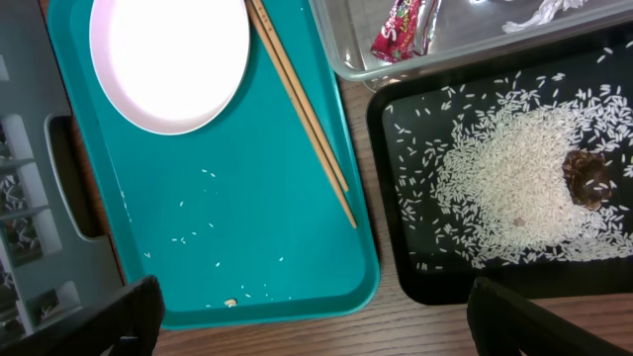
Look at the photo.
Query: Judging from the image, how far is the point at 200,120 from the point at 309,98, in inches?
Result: 4.6 in
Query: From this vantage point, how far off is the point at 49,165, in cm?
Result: 35.8 cm
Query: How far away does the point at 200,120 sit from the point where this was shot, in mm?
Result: 330 mm
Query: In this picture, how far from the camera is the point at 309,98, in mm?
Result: 305 mm
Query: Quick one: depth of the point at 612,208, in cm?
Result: 25.1 cm
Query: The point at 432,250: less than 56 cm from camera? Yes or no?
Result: yes
